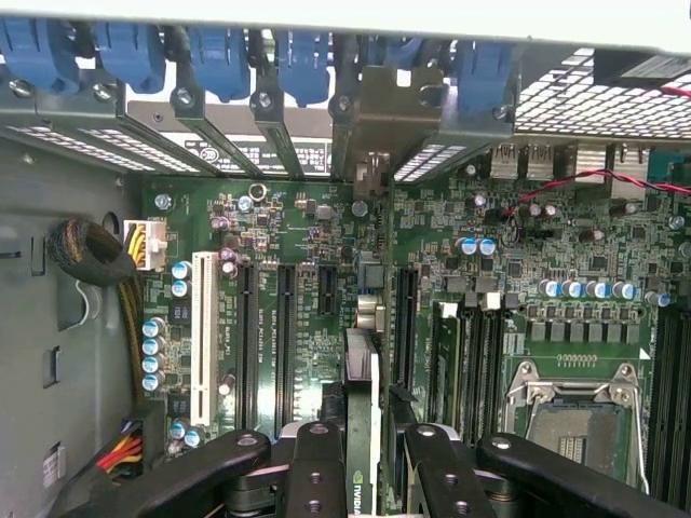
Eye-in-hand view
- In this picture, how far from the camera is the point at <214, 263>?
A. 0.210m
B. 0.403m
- A. 0.210m
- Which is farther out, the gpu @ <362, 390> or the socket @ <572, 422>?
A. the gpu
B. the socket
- B. the socket
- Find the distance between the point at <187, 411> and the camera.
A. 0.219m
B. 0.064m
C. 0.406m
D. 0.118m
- A. 0.219m
